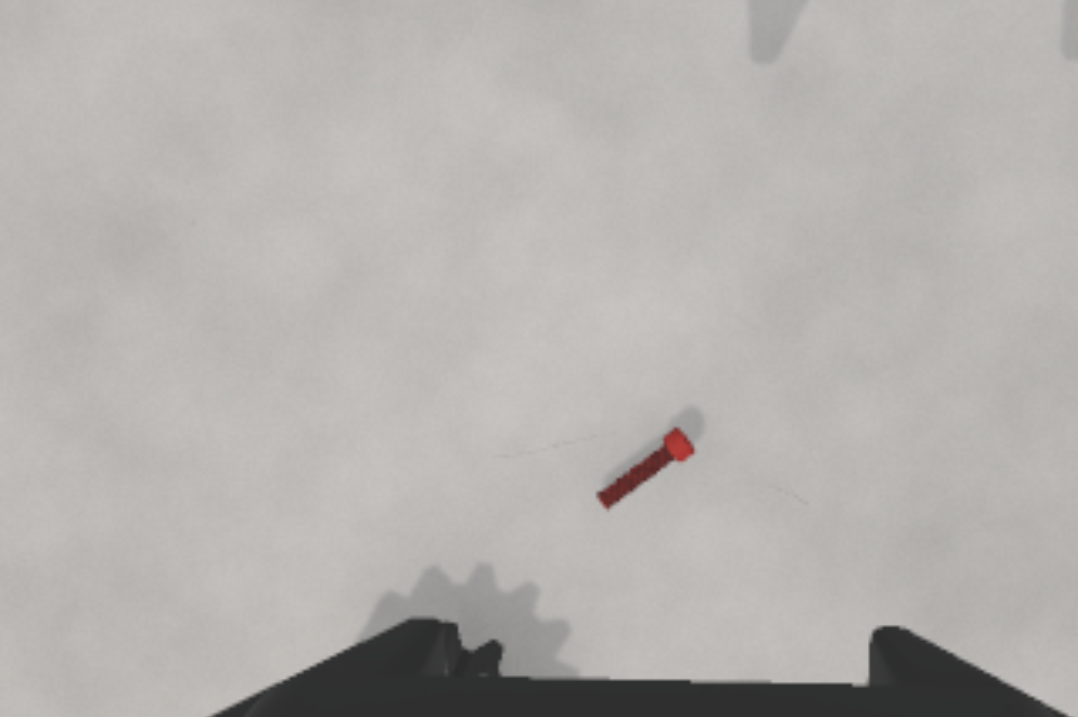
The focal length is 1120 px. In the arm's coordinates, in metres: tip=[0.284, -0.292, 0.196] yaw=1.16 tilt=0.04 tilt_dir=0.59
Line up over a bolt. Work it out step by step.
Bolt: at (648, 466)
Where the gripper would land: (644, 468)
Offset right in the picture ~ 0.001 m
Offset up in the picture ~ 0.000 m
Picture right, in the arm's axes = (cos(yaw), sin(yaw)) = (cos(1.16), sin(1.16)) = (0.399, 0.917)
Picture up, in the arm's axes = (-sin(yaw), cos(yaw)) = (-0.917, 0.399)
Move = offset right * picture right + offset up * picture up = 0.001 * (0.399, 0.917) + 0.000 * (-0.917, 0.399) = (0.000, 0.001) m
New position = tip + move = (0.284, -0.292) + (0.000, 0.001) = (0.284, -0.291) m
Distance to move = sqrt(0.000**2 + 0.001**2) = 0.001 m
Lined up before moving (within 0.02 m)? 0.001 < 0.02, so yes
